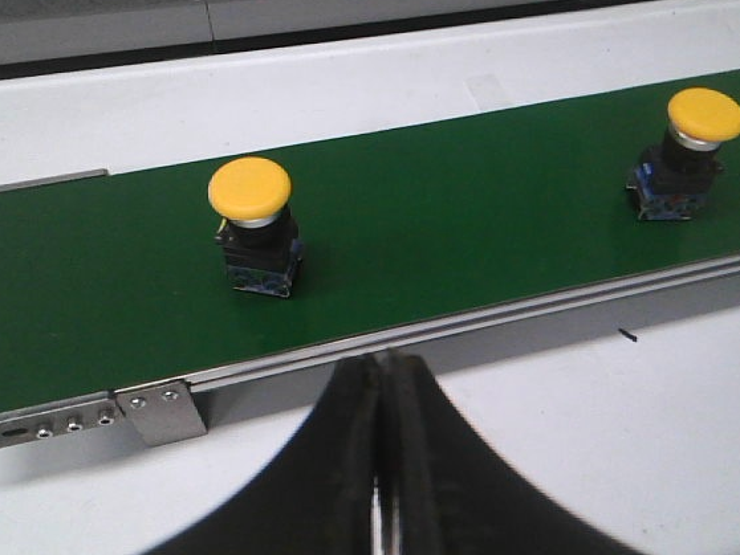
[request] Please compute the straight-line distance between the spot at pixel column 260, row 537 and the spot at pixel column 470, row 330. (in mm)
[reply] around 310 mm
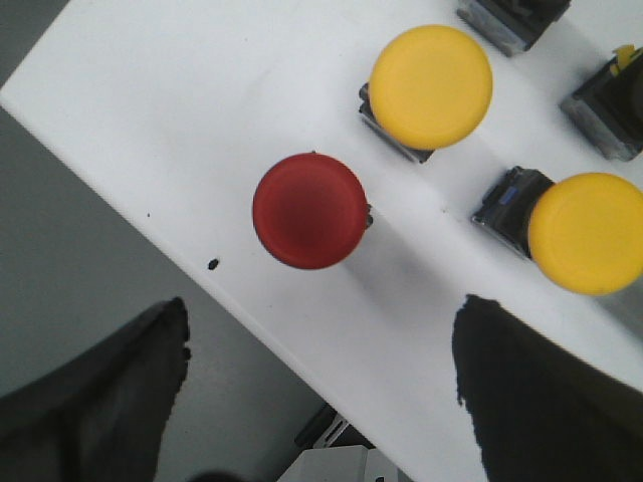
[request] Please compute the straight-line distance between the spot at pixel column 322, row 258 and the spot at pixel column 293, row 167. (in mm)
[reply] around 31 mm
